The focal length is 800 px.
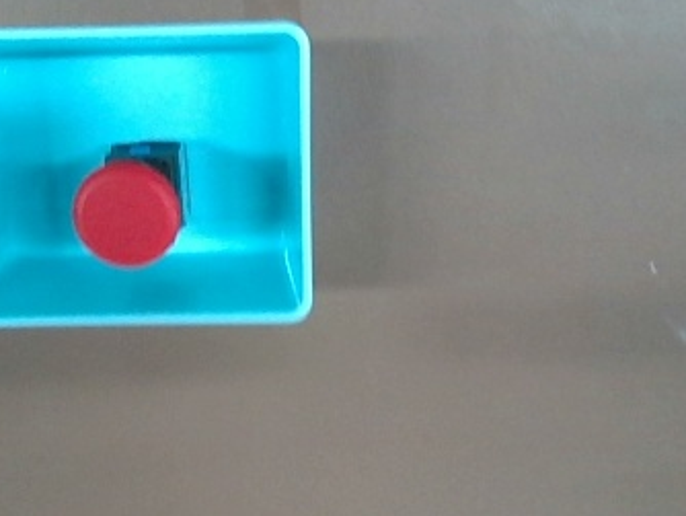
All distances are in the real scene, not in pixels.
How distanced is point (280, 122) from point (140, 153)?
70mm

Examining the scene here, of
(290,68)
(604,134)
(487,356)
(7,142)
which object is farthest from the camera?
(487,356)

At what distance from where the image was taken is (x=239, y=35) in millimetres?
276

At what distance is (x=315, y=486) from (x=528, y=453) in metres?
0.108

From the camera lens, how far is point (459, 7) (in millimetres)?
343

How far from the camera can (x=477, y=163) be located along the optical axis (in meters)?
0.362

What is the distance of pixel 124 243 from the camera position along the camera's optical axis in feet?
0.909

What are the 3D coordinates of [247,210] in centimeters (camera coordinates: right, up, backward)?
(-4.3, 2.1, -35.6)

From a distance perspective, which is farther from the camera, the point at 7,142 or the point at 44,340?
the point at 44,340

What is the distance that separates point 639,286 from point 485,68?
4.98 inches

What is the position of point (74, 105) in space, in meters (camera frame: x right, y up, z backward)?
(-0.116, 0.066, -0.337)

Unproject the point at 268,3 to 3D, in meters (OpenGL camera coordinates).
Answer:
(-0.032, 0.107, -0.335)

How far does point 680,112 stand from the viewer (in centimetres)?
36.4

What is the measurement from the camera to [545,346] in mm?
388

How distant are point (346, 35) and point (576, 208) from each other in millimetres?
130

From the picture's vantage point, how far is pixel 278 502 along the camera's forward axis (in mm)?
398

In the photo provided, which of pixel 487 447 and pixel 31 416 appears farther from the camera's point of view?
pixel 487 447

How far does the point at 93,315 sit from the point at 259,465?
138mm

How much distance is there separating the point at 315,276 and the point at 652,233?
0.510 feet

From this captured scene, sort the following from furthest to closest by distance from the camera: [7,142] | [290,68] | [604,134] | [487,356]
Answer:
[487,356]
[604,134]
[7,142]
[290,68]

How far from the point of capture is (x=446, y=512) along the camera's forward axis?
1.338 ft

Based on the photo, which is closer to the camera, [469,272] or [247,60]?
[247,60]

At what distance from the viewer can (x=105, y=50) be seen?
0.314 metres
